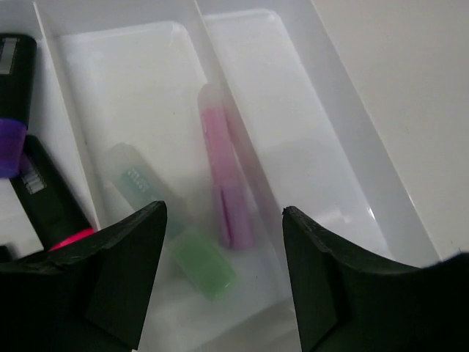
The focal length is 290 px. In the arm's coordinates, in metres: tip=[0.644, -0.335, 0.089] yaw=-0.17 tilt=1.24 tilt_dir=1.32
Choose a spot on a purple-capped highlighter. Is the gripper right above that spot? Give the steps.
Purple-capped highlighter: at (17, 47)
Spot straight below the gripper: (206, 228)
Offset right in the image ≈ -0.134 m
Offset up in the image ≈ 0.108 m
Image right, in the arm's axes = (cos(yaw), sin(yaw)) = (cos(-0.17), sin(-0.17)) = (0.986, -0.169)
Image up, in the arm's axes = (-sin(yaw), cos(yaw)) = (0.169, 0.986)
Move = offset right × image right + offset up × image up = -0.134 × (0.986, -0.169) + 0.108 × (0.169, 0.986) = (-0.114, 0.129) m
New position = tip + move = (0.644, -0.335) + (-0.114, 0.129) = (0.530, -0.206) m
Length of the move = √((-0.114)² + 0.129²) = 0.172 m
Lined up (within 0.02 m)? 0.172 ≥ 0.02, so no
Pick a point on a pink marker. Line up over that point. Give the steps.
Pink marker: at (229, 190)
Spot straight below the gripper: (206, 228)
Offset right in the image ≈ 0.014 m
Offset up in the image ≈ 0.027 m
Image right, in the arm's axes = (cos(yaw), sin(yaw)) = (cos(-0.17), sin(-0.17)) = (0.986, -0.169)
Image up, in the arm's axes = (-sin(yaw), cos(yaw)) = (0.169, 0.986)
Move = offset right × image right + offset up × image up = 0.014 × (0.986, -0.169) + 0.027 × (0.169, 0.986) = (0.018, 0.024) m
New position = tip + move = (0.644, -0.335) + (0.018, 0.024) = (0.662, -0.311) m
Length of the move = √(0.018² + 0.024²) = 0.030 m
Lined up already (within 0.02 m)? 0.030 ≥ 0.02, so no
